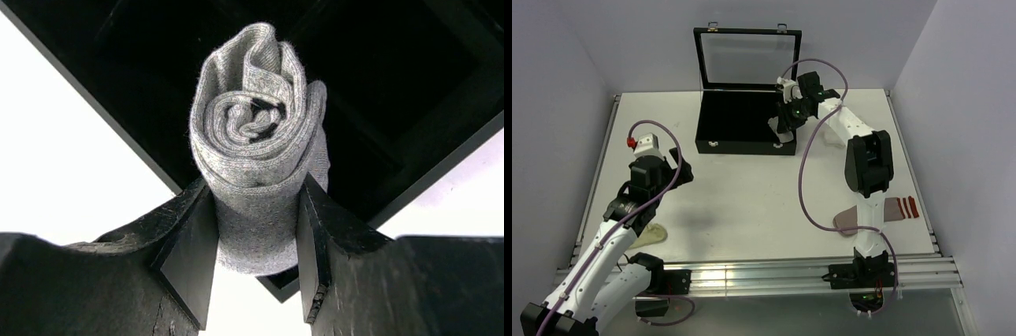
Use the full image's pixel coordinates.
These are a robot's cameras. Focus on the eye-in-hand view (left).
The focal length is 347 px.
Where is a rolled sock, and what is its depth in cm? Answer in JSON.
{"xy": [257, 152], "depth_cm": 10.6}
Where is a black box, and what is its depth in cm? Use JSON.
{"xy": [480, 106], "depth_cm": 14.3}
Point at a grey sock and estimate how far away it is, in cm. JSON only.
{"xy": [255, 124], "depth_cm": 11.1}
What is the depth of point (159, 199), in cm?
27.1
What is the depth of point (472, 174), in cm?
21.1
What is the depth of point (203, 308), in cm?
10.7
